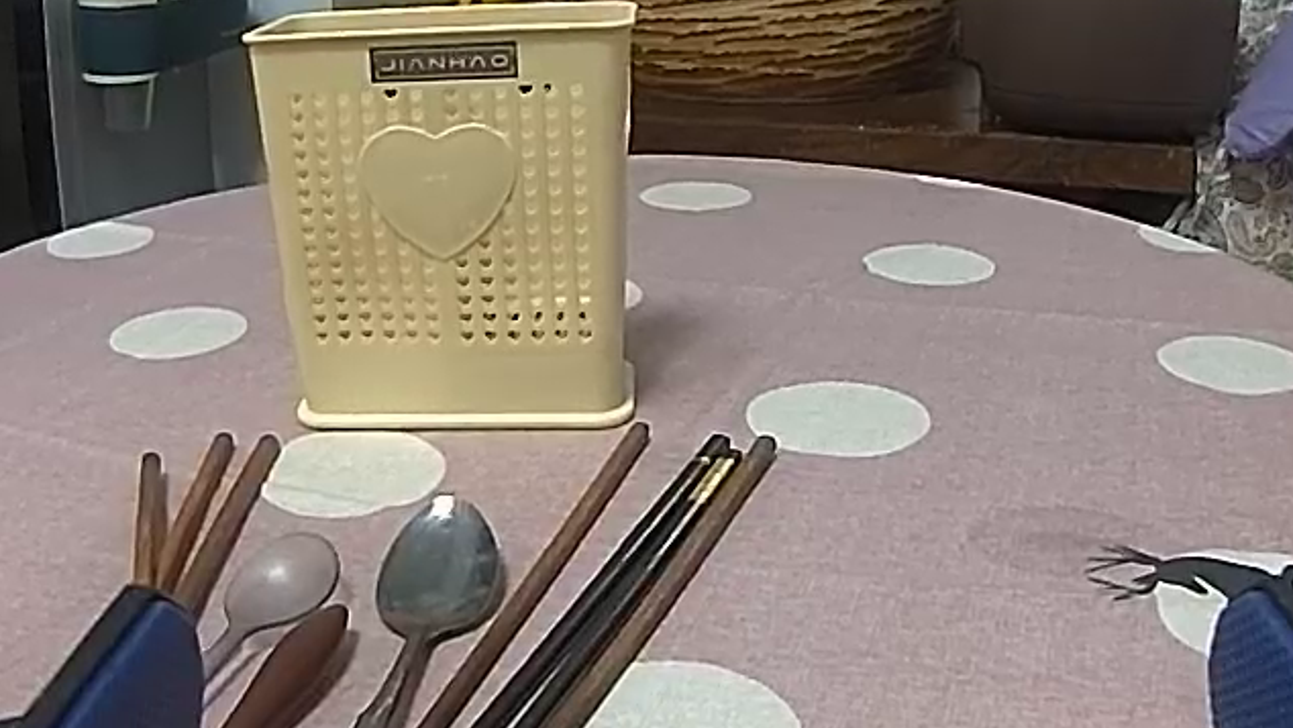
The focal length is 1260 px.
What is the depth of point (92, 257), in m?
0.69
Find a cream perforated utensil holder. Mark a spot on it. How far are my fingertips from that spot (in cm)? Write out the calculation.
Where the fingertips would meet: pixel (712, 581), depth ≈ 12.9 cm
Cream perforated utensil holder: pixel (445, 156), depth ≈ 44.1 cm
Forward = object depth - fingertip depth = 44.1 - 12.9 = 31.2 cm
Right of the fingertips ≈ -9.3 cm
Down from the fingertips ≈ -6.5 cm
Straight-line distance = √(forward² + right² + down²) = √(31.2² + (-9.3)² + (-6.5)²) = 33.2 cm
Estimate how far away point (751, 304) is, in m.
0.61
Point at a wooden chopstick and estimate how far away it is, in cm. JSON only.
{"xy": [739, 486], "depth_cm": 42.1}
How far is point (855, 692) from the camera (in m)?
0.32
